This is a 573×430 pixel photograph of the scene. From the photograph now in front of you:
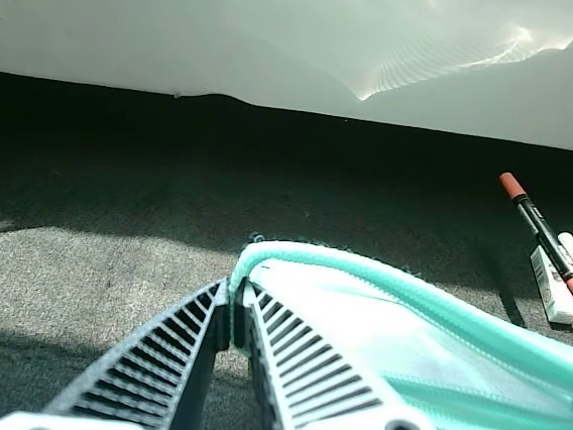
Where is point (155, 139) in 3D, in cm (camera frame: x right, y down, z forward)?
(-13.6, -7.8, 47.7)

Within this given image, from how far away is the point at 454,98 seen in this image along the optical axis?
40.2 centimetres

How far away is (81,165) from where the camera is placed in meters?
0.446

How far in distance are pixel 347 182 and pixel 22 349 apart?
0.296 m

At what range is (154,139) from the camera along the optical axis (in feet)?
1.564

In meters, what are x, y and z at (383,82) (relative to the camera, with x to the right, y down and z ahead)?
(0.083, -0.112, 0.394)

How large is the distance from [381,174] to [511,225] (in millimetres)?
122

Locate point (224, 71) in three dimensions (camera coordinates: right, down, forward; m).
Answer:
(-0.052, -0.121, 0.390)

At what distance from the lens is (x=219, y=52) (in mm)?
379

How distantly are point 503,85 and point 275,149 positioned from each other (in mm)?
212

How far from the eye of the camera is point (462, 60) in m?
0.379

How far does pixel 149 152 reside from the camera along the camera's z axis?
0.460 meters

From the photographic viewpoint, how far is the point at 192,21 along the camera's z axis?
1.188 ft

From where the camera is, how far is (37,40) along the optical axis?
377 millimetres

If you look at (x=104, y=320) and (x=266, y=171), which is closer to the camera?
(x=104, y=320)

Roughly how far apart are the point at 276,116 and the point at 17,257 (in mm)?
288

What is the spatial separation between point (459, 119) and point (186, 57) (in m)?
0.245

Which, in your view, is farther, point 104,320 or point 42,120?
point 42,120

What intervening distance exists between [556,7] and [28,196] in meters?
0.461

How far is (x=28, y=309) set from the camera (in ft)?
1.076
